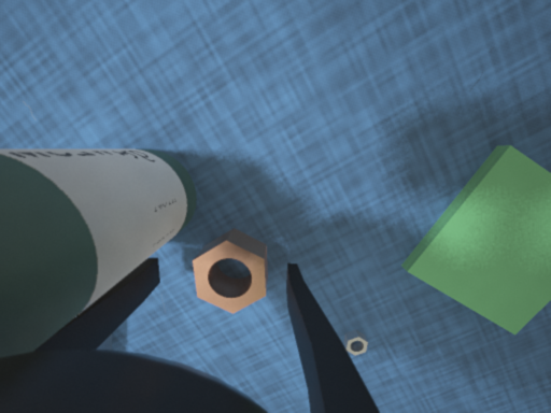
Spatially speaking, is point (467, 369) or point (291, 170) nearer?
point (291, 170)

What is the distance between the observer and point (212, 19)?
118 millimetres

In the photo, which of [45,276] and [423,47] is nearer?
[45,276]

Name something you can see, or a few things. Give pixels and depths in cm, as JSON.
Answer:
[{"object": "bottle", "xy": [79, 230], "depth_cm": 5.9}, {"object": "tile", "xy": [494, 242], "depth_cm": 13.4}, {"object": "nut", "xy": [225, 285], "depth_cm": 14.2}]

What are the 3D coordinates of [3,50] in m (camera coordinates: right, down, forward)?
(-0.142, -0.082, 0.123)

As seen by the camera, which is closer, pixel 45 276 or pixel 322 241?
pixel 45 276

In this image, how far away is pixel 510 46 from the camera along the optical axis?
117 mm

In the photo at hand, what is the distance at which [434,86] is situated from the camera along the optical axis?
122mm

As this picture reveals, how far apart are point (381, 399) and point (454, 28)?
23.6cm

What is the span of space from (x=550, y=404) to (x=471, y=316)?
101 millimetres

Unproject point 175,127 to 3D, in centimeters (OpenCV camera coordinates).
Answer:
(-5.5, -4.4, 13.0)

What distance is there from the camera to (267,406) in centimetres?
17.6

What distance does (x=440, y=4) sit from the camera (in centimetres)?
11.4

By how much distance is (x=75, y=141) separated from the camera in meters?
0.133

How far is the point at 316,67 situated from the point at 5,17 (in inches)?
6.29

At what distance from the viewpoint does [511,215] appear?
0.130 metres

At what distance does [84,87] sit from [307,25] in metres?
0.121

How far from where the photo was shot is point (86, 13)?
0.118 meters
